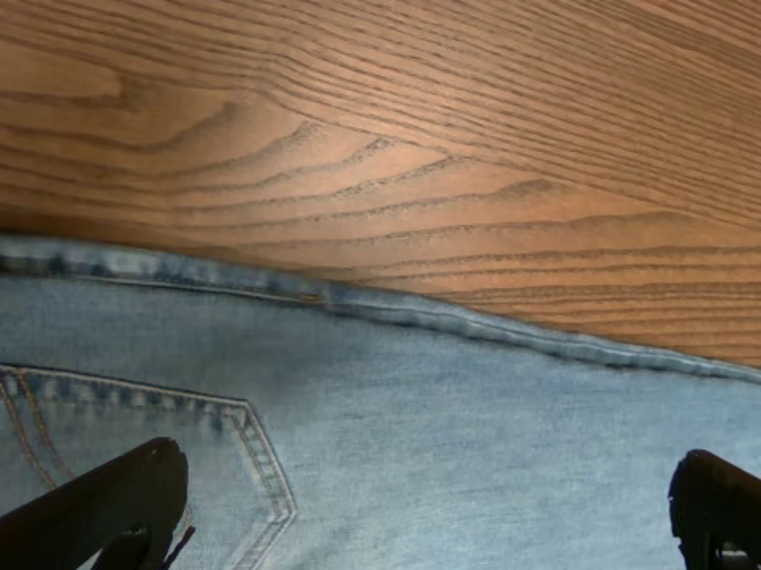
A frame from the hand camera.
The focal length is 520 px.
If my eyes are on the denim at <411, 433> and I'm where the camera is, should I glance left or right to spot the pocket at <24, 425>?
Left.
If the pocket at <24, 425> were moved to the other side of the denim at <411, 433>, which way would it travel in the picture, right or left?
Right.
